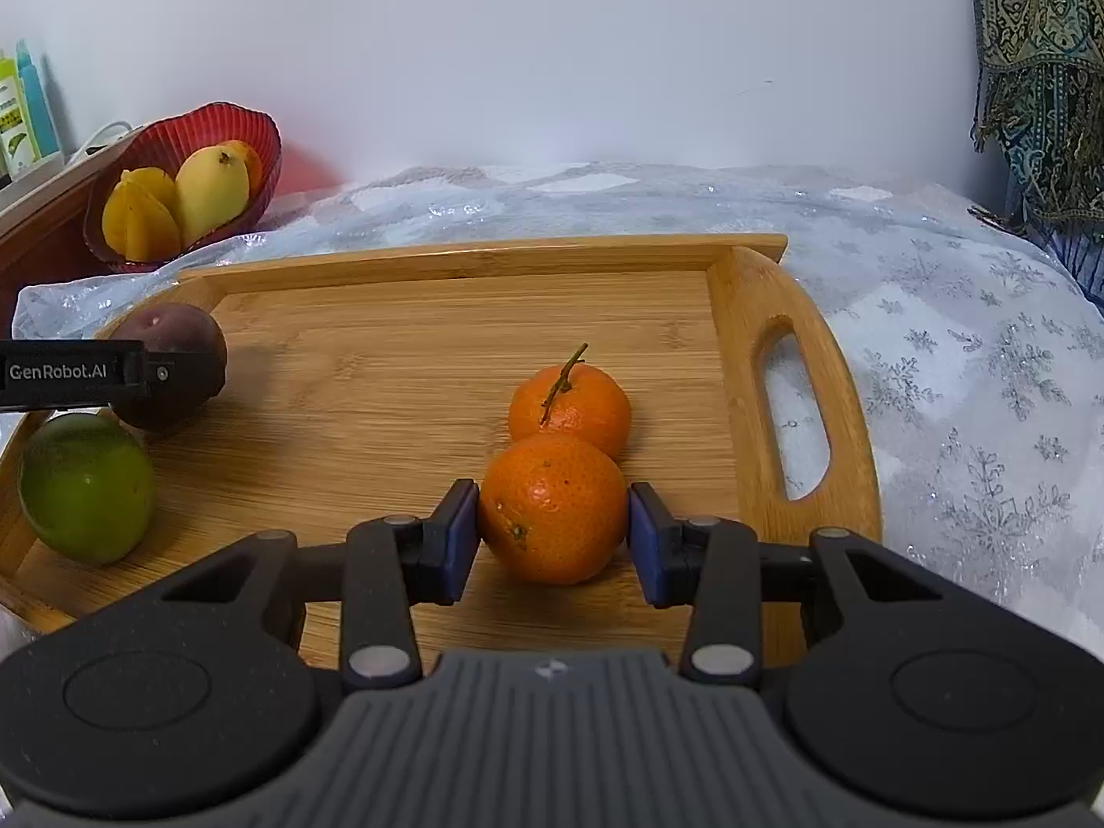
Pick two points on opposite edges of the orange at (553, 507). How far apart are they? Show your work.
True span ≈ 3.5 cm
Endpoints: (553, 433), (553, 584)
Span in pixels = 584 - 433 = 151 px
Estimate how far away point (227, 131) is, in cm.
50.9
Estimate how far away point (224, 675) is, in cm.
4.8
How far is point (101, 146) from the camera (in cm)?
52.9
